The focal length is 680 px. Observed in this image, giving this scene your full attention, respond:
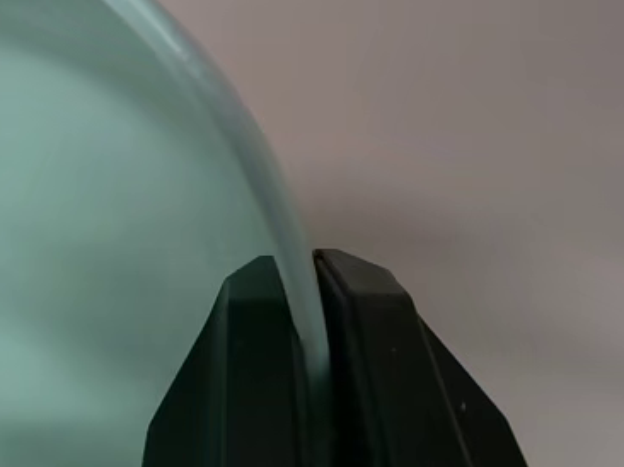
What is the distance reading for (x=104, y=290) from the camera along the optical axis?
0.120m

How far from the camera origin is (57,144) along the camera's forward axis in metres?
0.113

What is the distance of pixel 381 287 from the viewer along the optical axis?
7.8 cm

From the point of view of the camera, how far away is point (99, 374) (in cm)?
12.5

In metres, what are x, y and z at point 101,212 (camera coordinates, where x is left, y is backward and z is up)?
(0.037, -0.116, 0.004)

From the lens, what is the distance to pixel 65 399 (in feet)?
0.420

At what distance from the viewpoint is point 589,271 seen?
0.139 metres

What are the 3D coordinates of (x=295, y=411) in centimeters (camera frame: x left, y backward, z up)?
(0.2, -6.5, -1.7)

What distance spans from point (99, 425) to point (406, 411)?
8.0 centimetres

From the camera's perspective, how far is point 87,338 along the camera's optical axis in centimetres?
12.4

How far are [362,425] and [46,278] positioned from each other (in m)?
0.079

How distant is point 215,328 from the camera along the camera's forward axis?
0.233ft

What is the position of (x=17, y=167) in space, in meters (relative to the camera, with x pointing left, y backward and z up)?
(0.053, -0.117, 0.012)

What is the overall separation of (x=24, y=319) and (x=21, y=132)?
0.122 feet

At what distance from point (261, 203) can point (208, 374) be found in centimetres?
2.0

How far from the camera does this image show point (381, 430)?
64 millimetres
